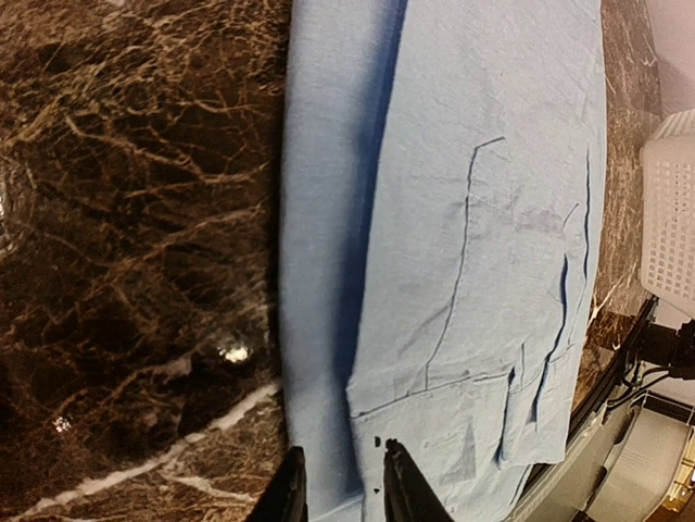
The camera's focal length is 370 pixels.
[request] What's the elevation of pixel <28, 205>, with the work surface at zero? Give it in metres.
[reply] It's 0.000m up.
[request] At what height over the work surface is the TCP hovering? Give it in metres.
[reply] The drop is 0.033m.
